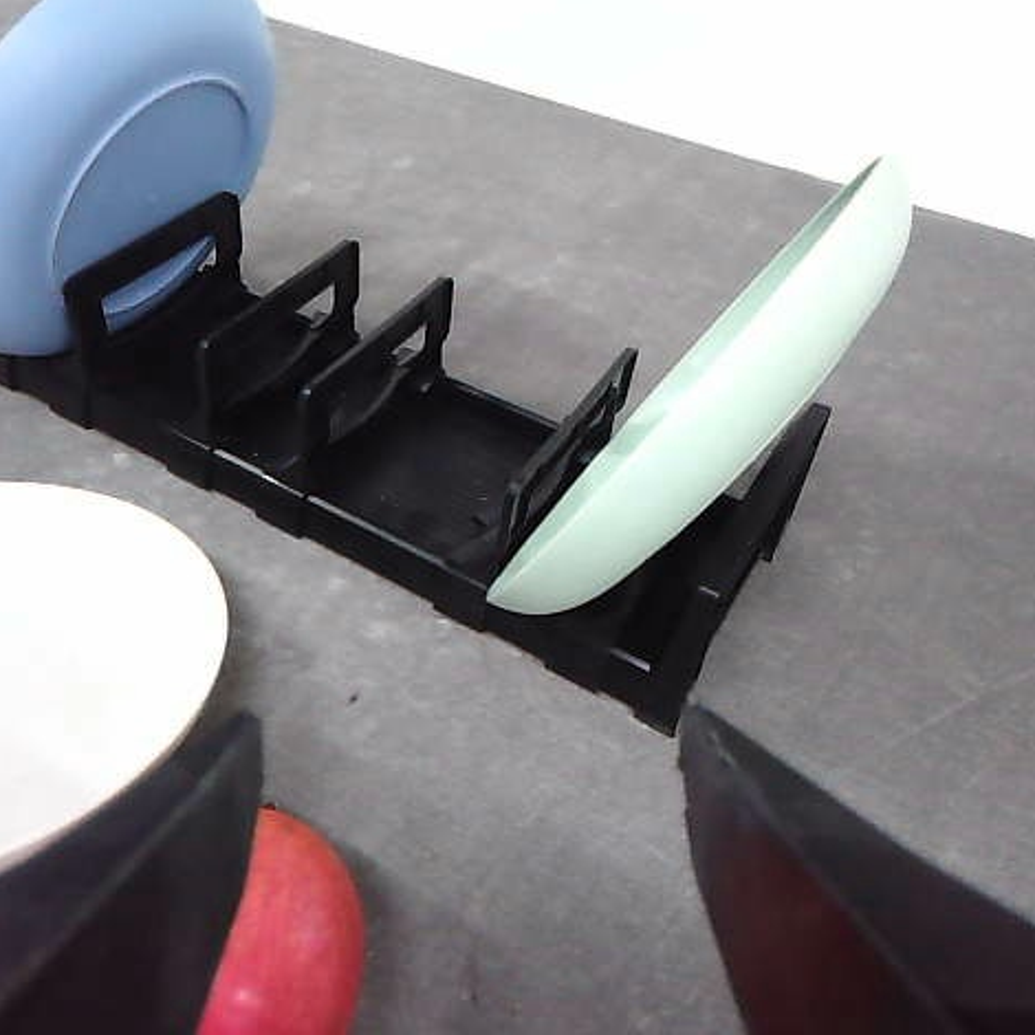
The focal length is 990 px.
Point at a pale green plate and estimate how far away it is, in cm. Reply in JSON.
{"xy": [718, 408], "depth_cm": 26.0}
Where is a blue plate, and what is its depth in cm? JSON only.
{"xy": [115, 109], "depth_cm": 37.2}
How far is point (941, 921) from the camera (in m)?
0.078
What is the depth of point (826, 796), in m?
0.102
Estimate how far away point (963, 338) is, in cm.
56.5
